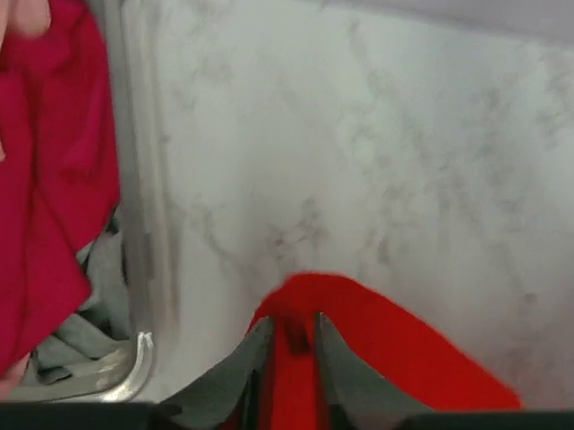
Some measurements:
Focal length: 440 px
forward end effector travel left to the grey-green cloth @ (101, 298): 12.5 centimetres
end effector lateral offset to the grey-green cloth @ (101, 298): left: 15.3 centimetres
